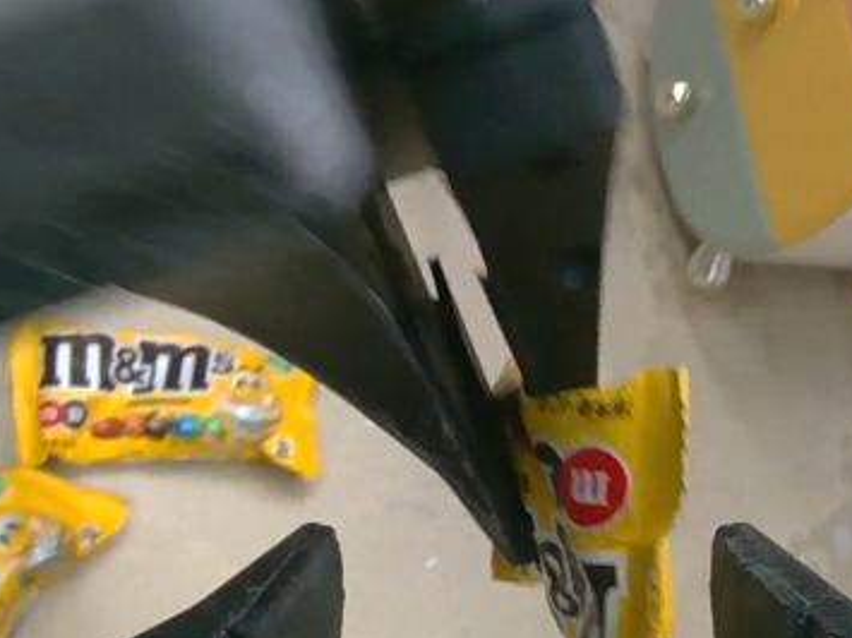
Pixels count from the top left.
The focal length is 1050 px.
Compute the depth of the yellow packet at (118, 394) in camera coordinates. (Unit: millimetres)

Roughly 433 millimetres

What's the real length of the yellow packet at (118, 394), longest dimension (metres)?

Roughly 0.121 metres

